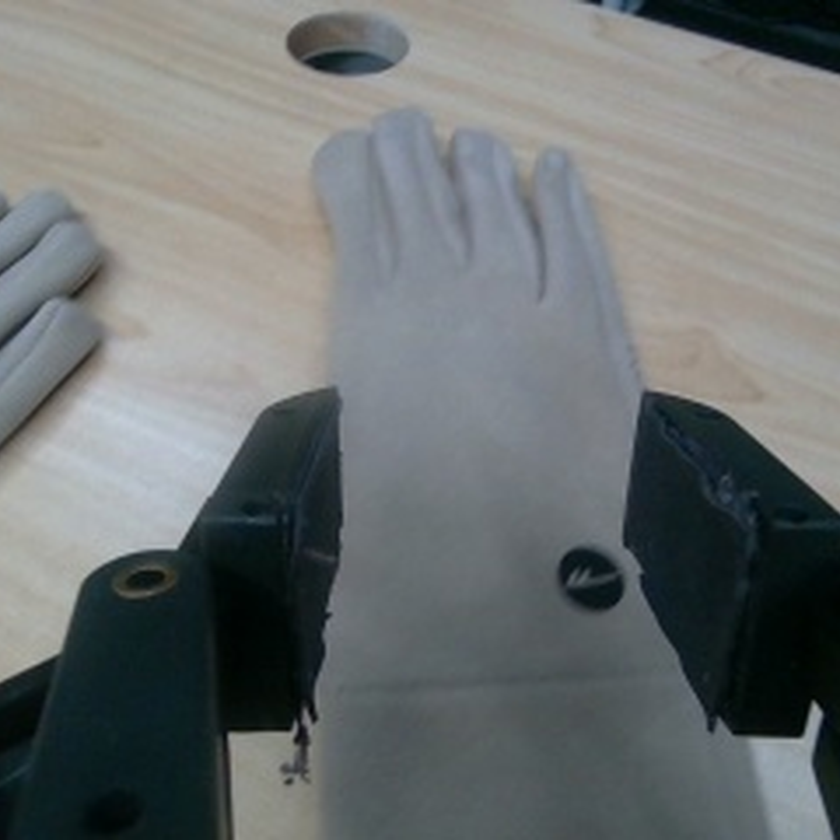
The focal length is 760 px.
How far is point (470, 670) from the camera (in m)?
0.151
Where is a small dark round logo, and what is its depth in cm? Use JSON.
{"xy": [589, 579], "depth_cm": 16.2}
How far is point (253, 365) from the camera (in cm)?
20.9
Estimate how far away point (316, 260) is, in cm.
23.4
